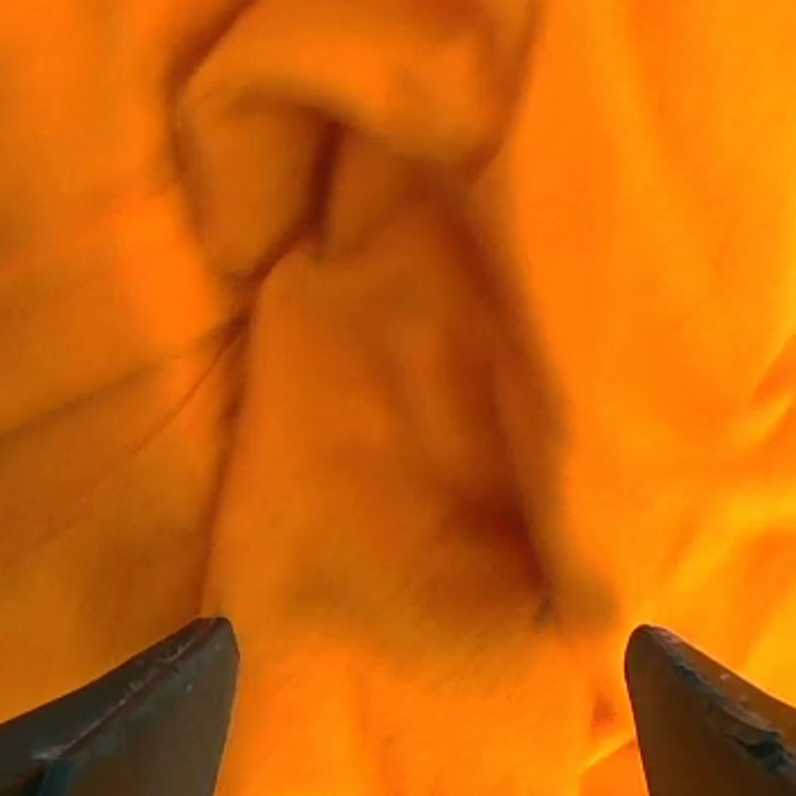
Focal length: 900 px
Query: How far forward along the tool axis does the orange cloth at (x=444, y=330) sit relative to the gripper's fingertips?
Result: approx. 3.7 centimeters
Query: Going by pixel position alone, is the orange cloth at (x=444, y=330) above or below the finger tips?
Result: above
